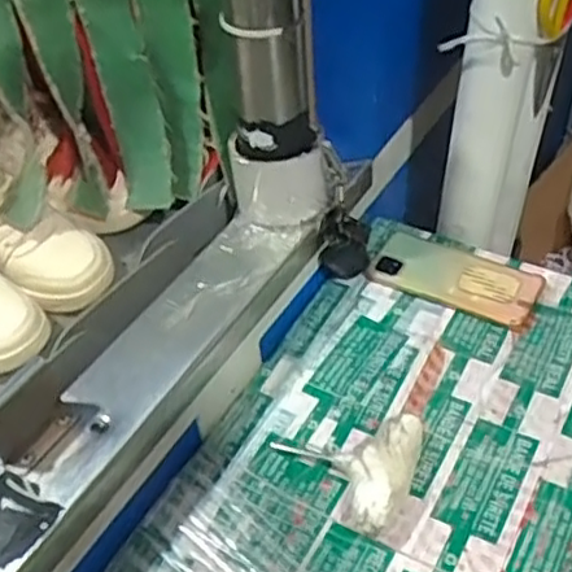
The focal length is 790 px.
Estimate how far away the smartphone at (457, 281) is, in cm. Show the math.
Edges: (378, 252), (534, 304)
Actual size parallel to the image plane: about 16.6 cm
Size in pixels = sqrt((534 - 378)^2 + (304 - 252)^2) = 164 px
Depth = focal length * actual size / size in pixels = 790 * 16.6 / 164 = 80.0 cm
